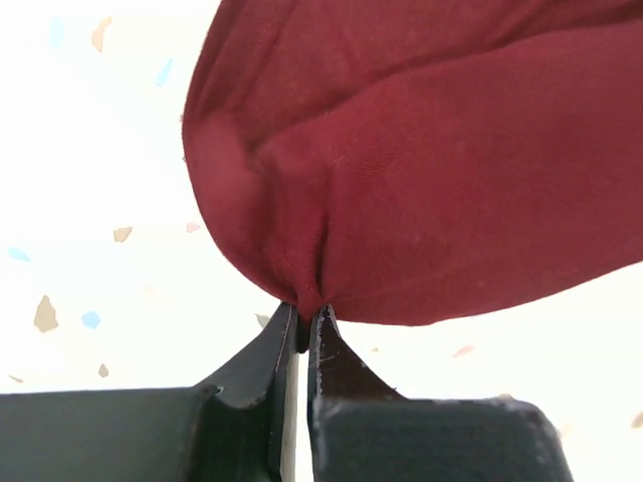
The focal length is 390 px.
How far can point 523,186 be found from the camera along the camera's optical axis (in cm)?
18.1

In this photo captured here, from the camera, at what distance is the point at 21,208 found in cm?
20.5

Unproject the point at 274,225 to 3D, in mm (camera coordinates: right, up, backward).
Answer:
(-24, 8, -175)

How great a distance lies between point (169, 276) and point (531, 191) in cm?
18.8

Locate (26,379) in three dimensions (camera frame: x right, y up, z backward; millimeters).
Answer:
(-176, -79, -226)

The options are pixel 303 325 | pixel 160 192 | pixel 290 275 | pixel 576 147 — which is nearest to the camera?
pixel 303 325

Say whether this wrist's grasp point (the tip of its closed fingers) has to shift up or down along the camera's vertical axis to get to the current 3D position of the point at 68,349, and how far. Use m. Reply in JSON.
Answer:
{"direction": "down", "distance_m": 0.036}

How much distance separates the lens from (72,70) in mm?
190

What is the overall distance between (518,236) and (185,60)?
0.181 meters

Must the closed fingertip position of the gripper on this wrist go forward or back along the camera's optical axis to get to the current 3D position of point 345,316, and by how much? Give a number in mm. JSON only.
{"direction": "forward", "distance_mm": 38}

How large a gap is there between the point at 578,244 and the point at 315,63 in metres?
0.151

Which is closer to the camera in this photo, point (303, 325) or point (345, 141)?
point (303, 325)

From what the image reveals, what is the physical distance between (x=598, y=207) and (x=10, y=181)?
29.3 cm

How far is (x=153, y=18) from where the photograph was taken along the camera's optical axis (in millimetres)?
184

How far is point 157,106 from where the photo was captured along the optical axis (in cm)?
19.3

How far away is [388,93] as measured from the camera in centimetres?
17.4

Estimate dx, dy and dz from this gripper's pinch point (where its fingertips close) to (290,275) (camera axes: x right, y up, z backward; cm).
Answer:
(-0.6, 1.2, -0.6)

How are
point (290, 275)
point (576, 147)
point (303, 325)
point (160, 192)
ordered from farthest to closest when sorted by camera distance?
point (160, 192) > point (576, 147) > point (290, 275) > point (303, 325)

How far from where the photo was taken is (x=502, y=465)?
0.030 metres

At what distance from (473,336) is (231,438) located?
0.640ft

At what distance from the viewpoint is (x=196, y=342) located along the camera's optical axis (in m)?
0.219

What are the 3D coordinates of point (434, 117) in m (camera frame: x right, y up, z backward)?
(0.048, 0.057, -0.176)

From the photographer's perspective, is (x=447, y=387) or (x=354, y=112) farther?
(x=447, y=387)

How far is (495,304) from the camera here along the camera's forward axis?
20.1 cm

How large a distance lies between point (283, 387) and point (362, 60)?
0.156 metres

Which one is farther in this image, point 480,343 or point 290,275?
point 480,343

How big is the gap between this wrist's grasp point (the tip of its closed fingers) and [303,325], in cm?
3.1
